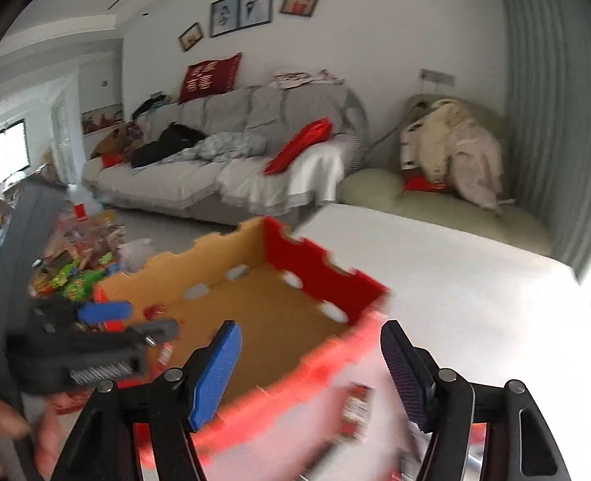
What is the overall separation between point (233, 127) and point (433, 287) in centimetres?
182.9

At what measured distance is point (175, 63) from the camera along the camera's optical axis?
2.015 m

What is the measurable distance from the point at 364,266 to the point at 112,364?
403 mm

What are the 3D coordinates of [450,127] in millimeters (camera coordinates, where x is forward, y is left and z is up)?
(1064, -805, 614)

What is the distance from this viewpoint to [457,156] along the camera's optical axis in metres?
0.989

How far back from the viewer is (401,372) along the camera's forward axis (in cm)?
8.3

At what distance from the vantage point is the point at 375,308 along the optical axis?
8.85 inches

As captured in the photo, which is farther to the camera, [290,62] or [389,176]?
[290,62]

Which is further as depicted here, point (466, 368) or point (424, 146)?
point (424, 146)

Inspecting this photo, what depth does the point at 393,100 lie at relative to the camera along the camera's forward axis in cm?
151.6

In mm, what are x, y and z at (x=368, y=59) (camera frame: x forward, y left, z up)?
(1452, -503, 1337)

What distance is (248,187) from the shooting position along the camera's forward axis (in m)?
1.228

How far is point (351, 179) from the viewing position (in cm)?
104.3

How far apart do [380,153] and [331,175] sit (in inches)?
31.72

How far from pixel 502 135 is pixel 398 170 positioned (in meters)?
0.751

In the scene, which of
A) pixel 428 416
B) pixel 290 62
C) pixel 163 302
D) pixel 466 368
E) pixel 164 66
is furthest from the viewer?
pixel 164 66

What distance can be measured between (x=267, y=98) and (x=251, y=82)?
406 millimetres

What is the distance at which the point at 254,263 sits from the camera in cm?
42.4

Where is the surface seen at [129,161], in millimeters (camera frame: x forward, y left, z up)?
(1983, 1608, 781)

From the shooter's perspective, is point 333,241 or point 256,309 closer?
point 256,309

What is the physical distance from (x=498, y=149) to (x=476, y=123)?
0.625 ft

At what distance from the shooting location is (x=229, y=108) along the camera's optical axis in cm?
177.6

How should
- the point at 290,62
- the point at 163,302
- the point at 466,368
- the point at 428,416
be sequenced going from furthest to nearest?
1. the point at 290,62
2. the point at 163,302
3. the point at 466,368
4. the point at 428,416
